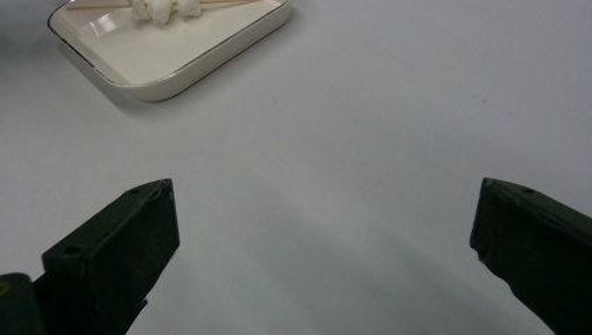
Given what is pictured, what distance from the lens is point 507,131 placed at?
0.153 meters

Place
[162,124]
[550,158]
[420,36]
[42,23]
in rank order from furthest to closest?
1. [42,23]
2. [420,36]
3. [162,124]
4. [550,158]

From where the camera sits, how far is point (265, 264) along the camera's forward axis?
125mm

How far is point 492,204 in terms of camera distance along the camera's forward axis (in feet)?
0.254

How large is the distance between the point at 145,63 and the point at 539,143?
0.241 meters

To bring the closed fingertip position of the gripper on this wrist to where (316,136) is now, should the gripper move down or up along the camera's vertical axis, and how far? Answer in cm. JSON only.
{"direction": "up", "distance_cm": 2.3}

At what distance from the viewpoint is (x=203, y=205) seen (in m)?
0.144

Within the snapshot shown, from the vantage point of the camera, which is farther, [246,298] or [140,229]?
[246,298]

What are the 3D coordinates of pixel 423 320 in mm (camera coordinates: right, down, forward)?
(46, 55, 108)

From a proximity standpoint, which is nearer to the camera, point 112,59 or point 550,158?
point 550,158

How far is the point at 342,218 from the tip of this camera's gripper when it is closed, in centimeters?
2.9

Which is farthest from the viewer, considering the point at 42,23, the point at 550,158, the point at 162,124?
the point at 42,23

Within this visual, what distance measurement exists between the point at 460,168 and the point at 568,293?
0.089m

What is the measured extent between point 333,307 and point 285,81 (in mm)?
133

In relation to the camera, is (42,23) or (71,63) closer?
(71,63)

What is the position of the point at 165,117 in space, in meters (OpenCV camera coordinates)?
(-0.078, -0.029, 0.181)

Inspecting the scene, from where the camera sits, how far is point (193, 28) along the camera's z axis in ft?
0.758

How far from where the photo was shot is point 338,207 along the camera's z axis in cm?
13.7

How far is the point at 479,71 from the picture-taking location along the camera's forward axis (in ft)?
0.591

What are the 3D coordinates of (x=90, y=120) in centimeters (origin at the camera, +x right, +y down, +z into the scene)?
(-12.7, -2.9, 18.6)

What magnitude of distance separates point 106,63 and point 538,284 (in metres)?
0.260

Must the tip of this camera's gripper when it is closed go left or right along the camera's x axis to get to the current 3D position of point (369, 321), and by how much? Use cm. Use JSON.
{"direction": "right", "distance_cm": 1.8}

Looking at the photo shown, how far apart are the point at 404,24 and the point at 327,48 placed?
60 millimetres

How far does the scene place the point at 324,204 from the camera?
0.138m

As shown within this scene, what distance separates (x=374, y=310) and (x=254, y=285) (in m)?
0.047

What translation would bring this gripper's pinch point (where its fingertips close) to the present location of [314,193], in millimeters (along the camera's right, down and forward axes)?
(0, 6, 30)

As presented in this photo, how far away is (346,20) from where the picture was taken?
0.224 metres
